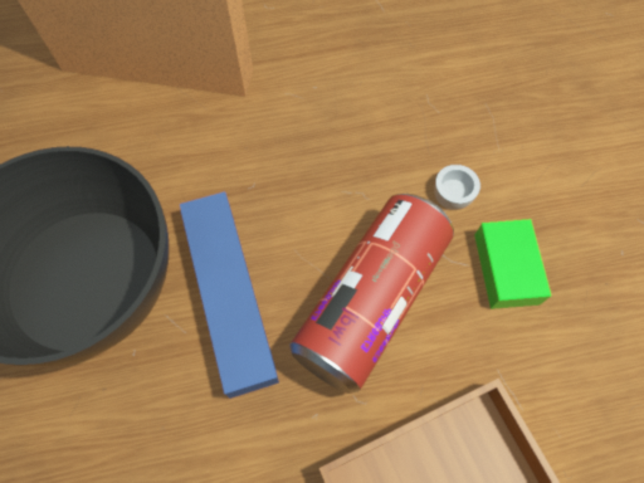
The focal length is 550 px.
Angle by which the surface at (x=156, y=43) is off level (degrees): 90
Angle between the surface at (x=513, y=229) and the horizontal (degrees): 0
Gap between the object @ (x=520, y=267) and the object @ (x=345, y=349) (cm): 2.4
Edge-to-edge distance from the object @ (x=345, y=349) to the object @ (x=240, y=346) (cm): 1.3
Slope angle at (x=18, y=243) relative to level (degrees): 66
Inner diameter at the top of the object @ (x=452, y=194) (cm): 2.5
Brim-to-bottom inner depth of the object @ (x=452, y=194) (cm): 1.3
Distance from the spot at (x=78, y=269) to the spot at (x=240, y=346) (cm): 14.0
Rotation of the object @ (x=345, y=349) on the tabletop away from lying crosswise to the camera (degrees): 57
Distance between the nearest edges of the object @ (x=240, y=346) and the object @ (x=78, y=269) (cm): 1.5
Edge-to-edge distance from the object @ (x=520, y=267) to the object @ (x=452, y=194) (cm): 2.1
